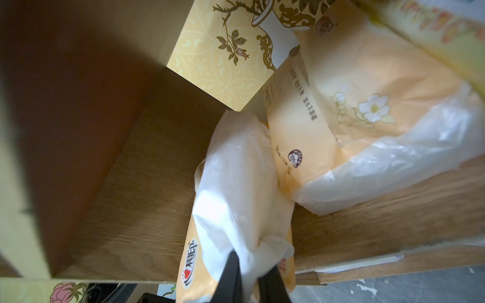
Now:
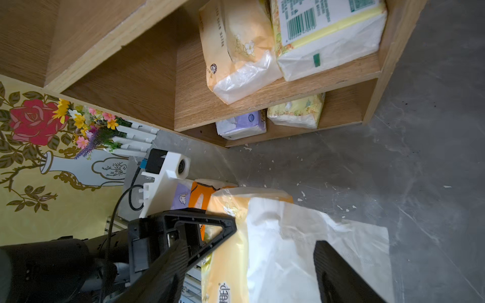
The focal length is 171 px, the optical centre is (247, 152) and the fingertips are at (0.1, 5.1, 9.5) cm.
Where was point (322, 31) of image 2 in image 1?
out of view
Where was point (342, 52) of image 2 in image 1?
out of view
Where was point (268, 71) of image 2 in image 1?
[456, 150]
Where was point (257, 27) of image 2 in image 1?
[388, 64]
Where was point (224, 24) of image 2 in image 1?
[309, 85]
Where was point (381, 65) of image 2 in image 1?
out of view
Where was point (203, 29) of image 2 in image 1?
[273, 105]
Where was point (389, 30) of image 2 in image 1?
out of view
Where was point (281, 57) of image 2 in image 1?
out of view
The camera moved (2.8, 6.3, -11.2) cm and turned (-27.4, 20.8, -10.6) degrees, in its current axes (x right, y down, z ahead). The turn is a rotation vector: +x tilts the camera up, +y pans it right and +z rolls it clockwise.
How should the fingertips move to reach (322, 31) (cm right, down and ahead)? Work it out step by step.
In image 1: out of view, so can't triangulate
Depth by eye ≈ 15.0 cm
Right of the camera ≈ 6.6 cm
Down from the camera ≈ -10.0 cm
Offset = (right, down, depth) − fingertips = (6.6, -10.0, 15.0) − (0.1, 5.1, 9.5) = (6.5, -15.1, 5.5) cm
If I closed now, would that point be between the fingertips? no
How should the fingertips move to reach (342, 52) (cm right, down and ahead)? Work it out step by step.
In image 1: out of view, so can't triangulate
Depth by eye ≈ 16.8 cm
Right of the camera ≈ 9.3 cm
Down from the camera ≈ -9.2 cm
Offset = (right, down, depth) − fingertips = (9.3, -9.2, 16.8) − (0.1, 5.1, 9.5) = (9.2, -14.3, 7.3) cm
If I closed now, would that point be between the fingertips? no
